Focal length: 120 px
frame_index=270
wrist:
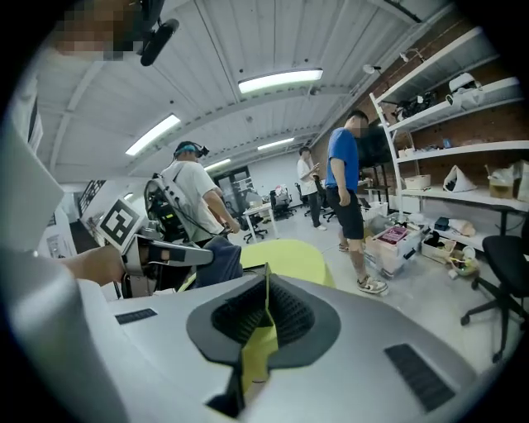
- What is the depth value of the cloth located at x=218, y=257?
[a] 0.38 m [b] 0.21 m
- [b] 0.21 m
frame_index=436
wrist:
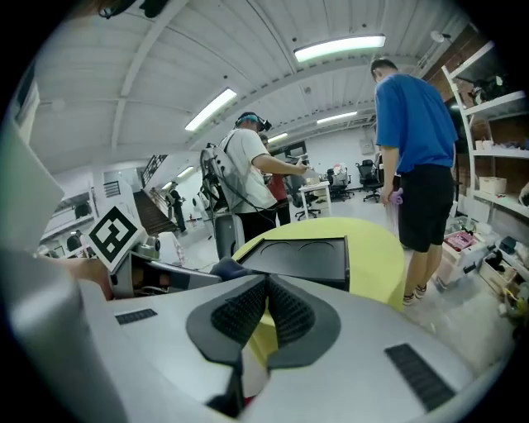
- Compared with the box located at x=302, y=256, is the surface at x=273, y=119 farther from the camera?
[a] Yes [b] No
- [a] Yes
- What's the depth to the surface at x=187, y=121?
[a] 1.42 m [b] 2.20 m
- [b] 2.20 m
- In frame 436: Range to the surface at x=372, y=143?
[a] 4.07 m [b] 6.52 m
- [a] 4.07 m
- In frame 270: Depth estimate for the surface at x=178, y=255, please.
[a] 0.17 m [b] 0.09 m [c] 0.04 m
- [a] 0.17 m
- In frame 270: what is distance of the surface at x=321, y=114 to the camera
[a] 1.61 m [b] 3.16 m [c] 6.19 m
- [b] 3.16 m
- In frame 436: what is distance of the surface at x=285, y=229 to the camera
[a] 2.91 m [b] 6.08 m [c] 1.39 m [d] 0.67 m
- [d] 0.67 m
